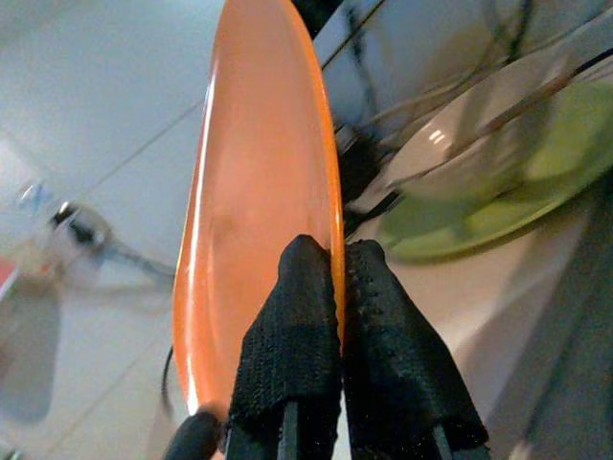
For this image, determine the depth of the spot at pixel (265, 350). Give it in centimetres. Close to 6.2 cm.
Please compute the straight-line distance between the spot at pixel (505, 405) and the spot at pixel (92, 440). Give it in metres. That's roughly 0.704 m.
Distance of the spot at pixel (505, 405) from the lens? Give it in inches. Its depth is about 6.9 in.
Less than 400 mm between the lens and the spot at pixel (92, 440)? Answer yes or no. no
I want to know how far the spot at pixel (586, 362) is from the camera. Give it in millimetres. Estimated at 163 mm.
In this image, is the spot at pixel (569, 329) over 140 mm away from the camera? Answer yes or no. yes
